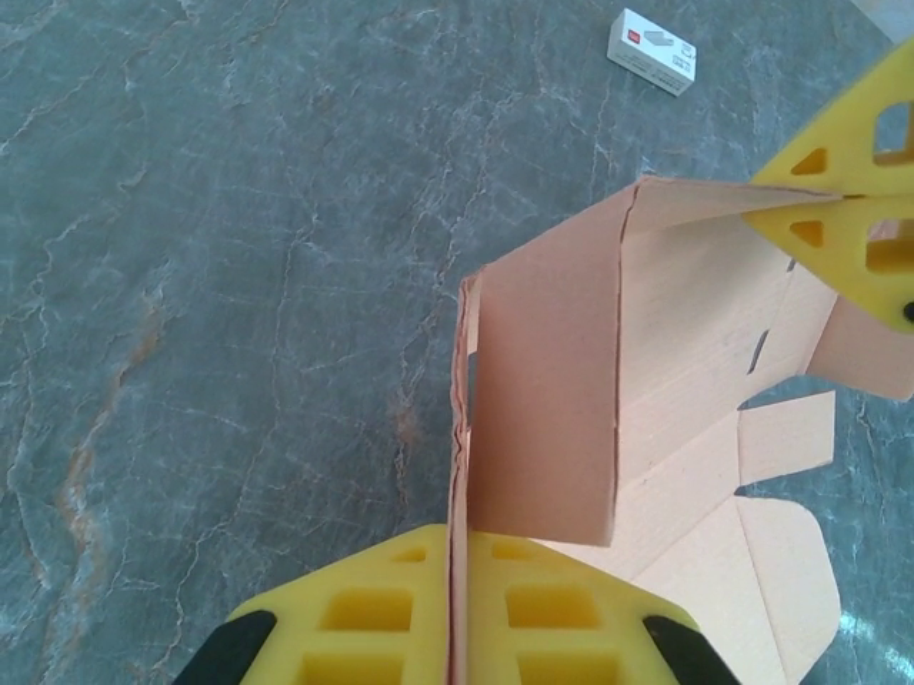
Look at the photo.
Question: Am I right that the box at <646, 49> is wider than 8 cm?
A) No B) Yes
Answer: A

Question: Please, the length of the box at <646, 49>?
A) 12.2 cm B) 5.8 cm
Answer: B

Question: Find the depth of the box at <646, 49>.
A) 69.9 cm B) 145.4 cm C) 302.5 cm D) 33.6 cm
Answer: D

